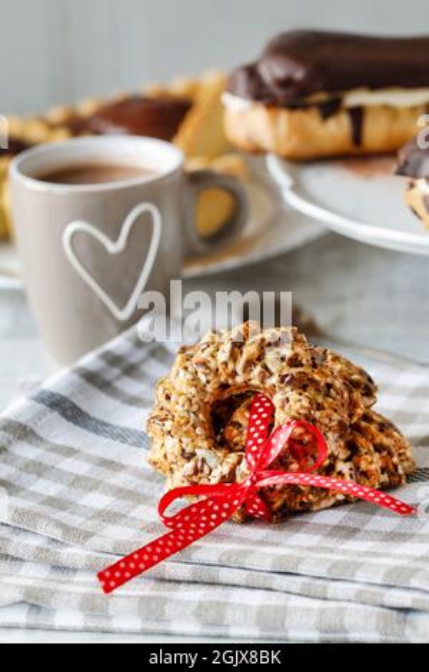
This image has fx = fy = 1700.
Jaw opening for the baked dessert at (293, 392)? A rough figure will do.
9 cm wide.

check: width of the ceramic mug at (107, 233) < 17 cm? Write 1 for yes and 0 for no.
1

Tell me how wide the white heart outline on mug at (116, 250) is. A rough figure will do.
4 cm or so.

